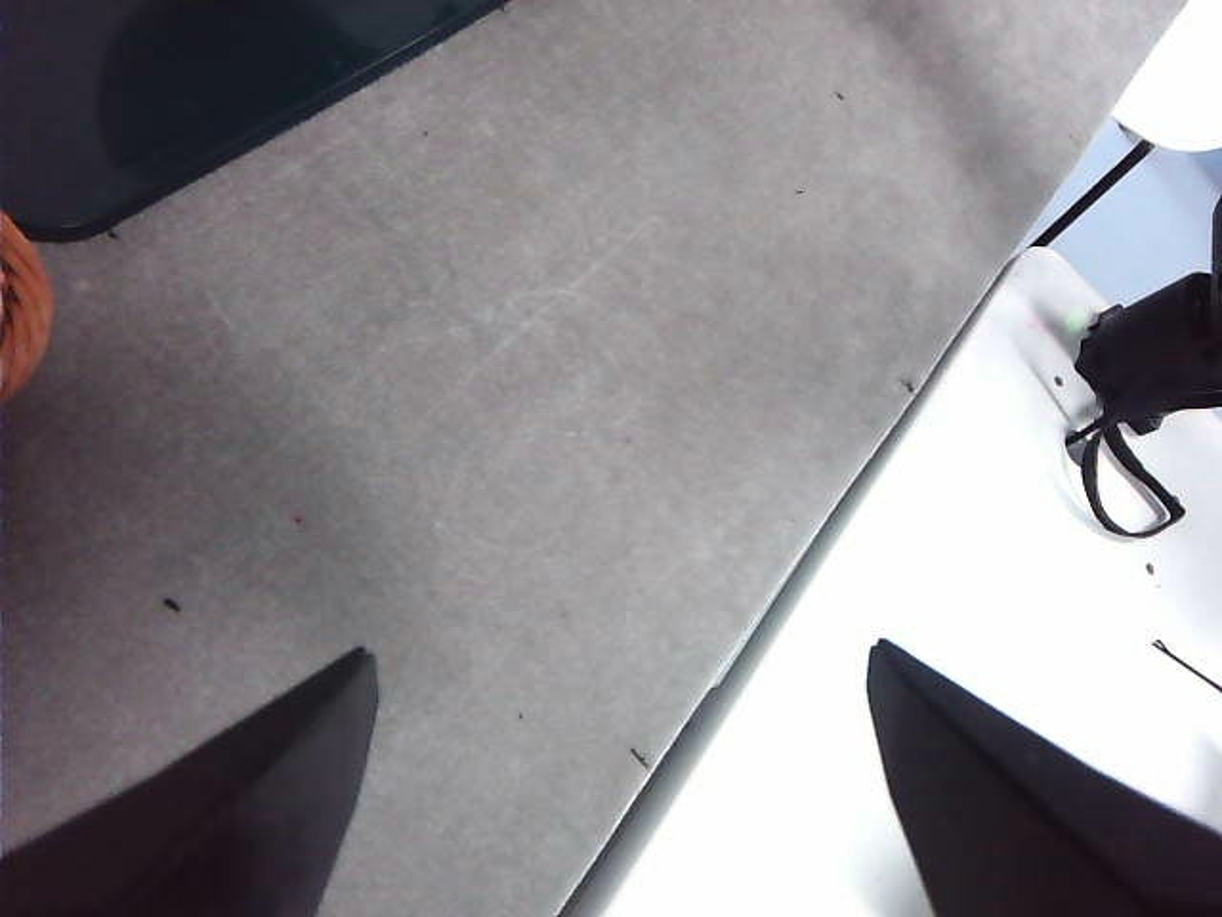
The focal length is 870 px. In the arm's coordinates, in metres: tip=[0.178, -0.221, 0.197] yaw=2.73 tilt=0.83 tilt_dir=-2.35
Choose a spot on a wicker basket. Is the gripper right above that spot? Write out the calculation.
Wicker basket: pixel (27, 304)
Where the gripper would land: (422, 758)
Error right in the picture ≈ -0.115 m
Error up in the picture ≈ 0.095 m
Picture right, in the arm's axes = (cos(yaw), sin(yaw)) = (cos(2.73), sin(2.73)) = (-0.916, 0.400)
Picture up, in the arm's axes = (-sin(yaw), cos(yaw)) = (-0.400, -0.916)
Move = error right · picture right + error up · picture up = -0.115 · (-0.916, 0.400) + 0.095 · (-0.400, -0.916) = (0.067, -0.133) m
Target = tip + move = (0.178, -0.221) + (0.067, -0.133) = (0.245, -0.354) m
Length of the move = √(0.067² + (-0.133)²) = 0.149 m
Lined up (within 0.02 m)? 0.149 ≥ 0.02, so no
